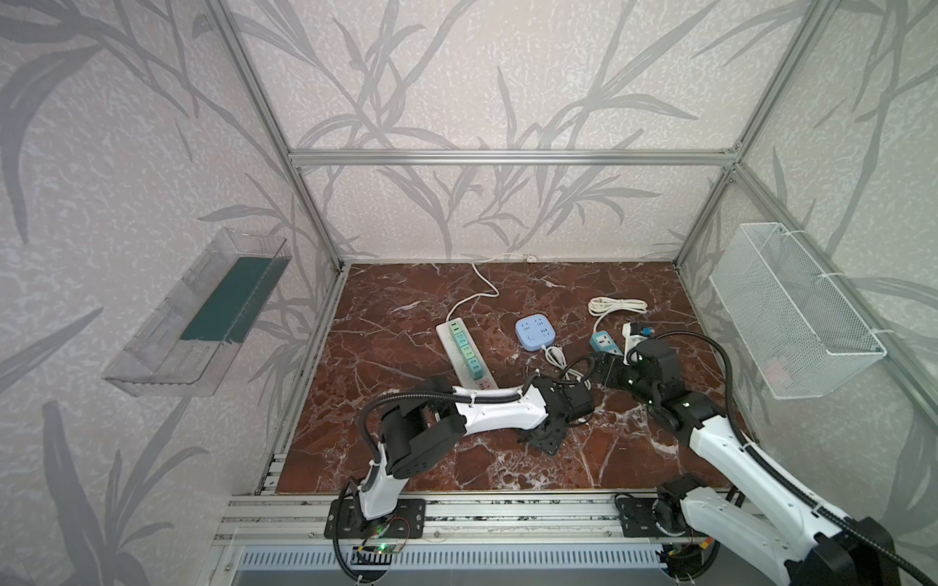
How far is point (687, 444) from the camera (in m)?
0.576
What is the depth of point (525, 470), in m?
0.821
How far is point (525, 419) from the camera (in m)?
0.583
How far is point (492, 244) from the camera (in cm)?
124.6
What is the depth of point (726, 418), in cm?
55.6
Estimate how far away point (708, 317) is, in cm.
115.0
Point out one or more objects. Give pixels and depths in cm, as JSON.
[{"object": "white power strip cable", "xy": [479, 296], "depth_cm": 114.6}, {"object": "coiled white teal-strip cable", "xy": [599, 306], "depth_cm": 109.9}]
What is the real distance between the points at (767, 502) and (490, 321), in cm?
75.0
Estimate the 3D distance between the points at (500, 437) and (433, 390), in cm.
43.8
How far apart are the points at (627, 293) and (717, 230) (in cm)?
32.2
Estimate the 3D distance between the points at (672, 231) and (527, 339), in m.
0.634
